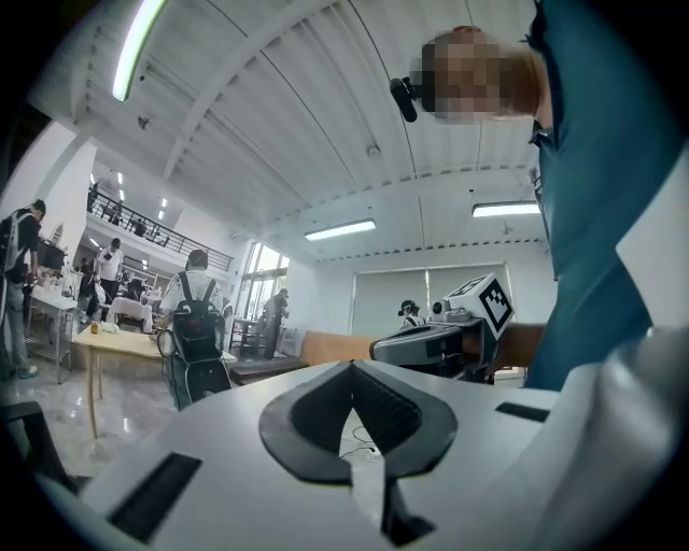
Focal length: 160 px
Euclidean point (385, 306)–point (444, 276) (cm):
141
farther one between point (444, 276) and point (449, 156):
point (444, 276)
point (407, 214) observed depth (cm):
228
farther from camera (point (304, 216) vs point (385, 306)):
point (385, 306)
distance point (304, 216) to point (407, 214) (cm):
161
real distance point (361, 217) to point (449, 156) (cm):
149
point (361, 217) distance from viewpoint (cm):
248
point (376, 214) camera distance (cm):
236
